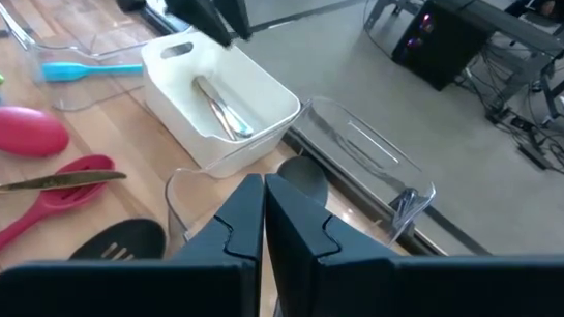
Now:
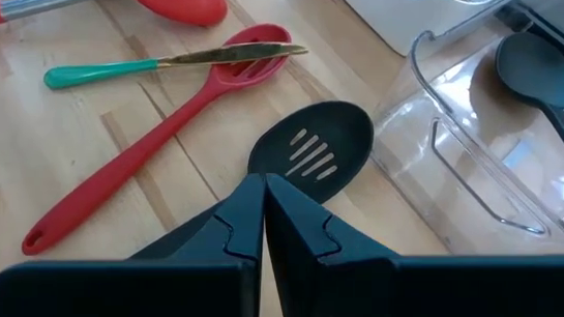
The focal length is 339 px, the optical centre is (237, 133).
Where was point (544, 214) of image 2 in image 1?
hidden
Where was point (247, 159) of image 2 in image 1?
hidden
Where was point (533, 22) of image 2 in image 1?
[304, 148]
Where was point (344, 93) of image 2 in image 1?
[158, 209]
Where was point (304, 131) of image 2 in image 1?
[115, 244]
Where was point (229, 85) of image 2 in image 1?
[53, 208]
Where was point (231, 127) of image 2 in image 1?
[52, 245]
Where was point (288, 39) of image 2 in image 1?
[113, 168]
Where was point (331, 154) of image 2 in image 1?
hidden
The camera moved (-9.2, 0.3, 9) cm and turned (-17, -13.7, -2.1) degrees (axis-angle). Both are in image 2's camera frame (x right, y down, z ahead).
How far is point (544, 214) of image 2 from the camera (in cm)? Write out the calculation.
In image 1: hidden, so can't triangulate
Depth ≈ 26.9 cm
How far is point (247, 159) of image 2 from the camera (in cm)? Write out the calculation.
In image 1: hidden, so can't triangulate
Depth ≈ 27.5 cm
